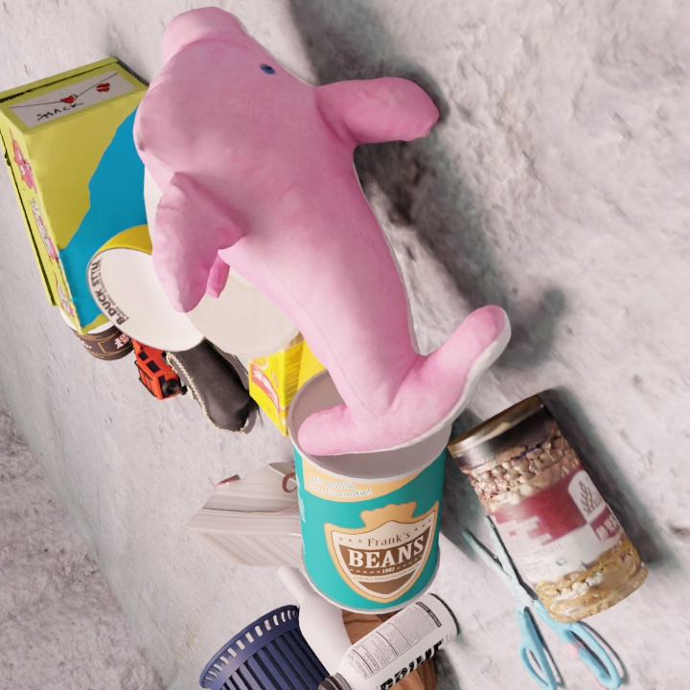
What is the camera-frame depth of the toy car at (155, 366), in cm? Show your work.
Edges: (134, 339), (169, 398)
Real size parallel to the image plane ≈ 7.6 cm
Size in the image = √((169 − 134)² + (398 − 339)²) = 69 px
Focal length ≈ 880 px
Distance = focal length × real size / size in the image = 880 × 7.6 / 69 = 96.9 cm
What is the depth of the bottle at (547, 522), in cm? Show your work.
Edges: (487, 419), (606, 610)
Real size parallel to the image plane ≈ 11.7 cm
Size in the image = √((606 − 487)² + (610 − 419)²) = 225 px
Distance = focal length × real size / size in the image = 880 × 11.7 / 225 = 45.8 cm
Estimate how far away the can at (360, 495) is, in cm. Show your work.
Edges: (329, 375), (330, 602)
Real size parallel to the image plane ≈ 15.1 cm
Size in the image = √((330 − 329)² + (602 − 375)²) = 227 px
Distance = focal length × real size / size in the image = 880 × 15.1 / 227 = 58.5 cm
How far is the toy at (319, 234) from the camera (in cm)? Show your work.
Edges: (220, 8), (370, 452)
Real size parallel to the image plane ≈ 24.1 cm
Size in the image = √((370 − 220)² + (452 − 8)²) = 469 px
Distance = focal length × real size / size in the image = 880 × 24.1 / 469 = 45.2 cm
